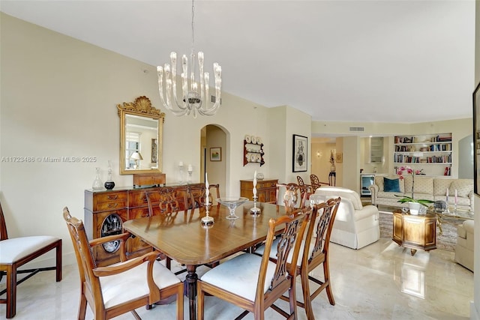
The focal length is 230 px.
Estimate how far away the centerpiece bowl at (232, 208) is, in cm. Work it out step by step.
Opposite edges: (217, 199), (248, 199)
Real size ≈ 31.6 cm
Size in the image = 248 - 217 = 31 px
Depth = focal length × real size / size in the image = 230 × 31.6 / 31 = 234.5 cm
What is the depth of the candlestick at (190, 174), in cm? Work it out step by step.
Opposite edges: (190, 164), (189, 183)
Real size ≈ 33.9 cm
Size in the image = √((190 - 189)² + (183 - 164)²) = 19 px
Depth = focal length × real size / size in the image = 230 × 33.9 / 19 = 410.4 cm
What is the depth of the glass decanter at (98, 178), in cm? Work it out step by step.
Opposite edges: (97, 167), (97, 190)
Real size ≈ 30.4 cm
Size in the image = 190 - 167 = 23 px
Depth = focal length × real size / size in the image = 230 × 30.4 / 23 = 304.0 cm
